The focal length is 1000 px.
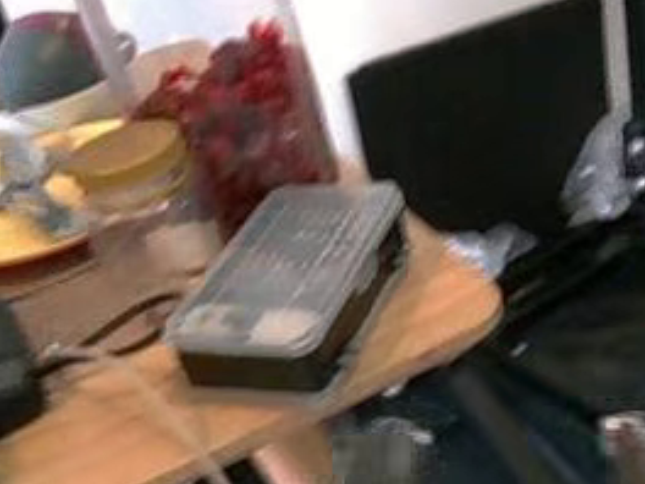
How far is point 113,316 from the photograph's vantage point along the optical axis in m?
0.648

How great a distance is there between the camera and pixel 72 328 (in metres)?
0.647

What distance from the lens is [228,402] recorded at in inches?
21.77

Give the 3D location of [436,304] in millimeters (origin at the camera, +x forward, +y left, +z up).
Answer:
(589, -68, -37)

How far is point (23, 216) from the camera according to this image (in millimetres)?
761

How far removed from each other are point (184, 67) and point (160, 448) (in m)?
0.219

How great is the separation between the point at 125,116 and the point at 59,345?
0.482ft

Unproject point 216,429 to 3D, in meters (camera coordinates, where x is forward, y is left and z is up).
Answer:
(0.536, 0.056, -0.100)

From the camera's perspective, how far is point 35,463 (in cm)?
54.7

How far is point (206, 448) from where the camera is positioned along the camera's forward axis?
1.723ft

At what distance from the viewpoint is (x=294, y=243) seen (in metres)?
0.596

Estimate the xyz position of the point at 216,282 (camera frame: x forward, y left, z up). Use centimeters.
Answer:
(57.6, 5.9, -2.3)

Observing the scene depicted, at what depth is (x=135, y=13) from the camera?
0.581 metres

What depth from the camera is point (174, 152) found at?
24.17 inches
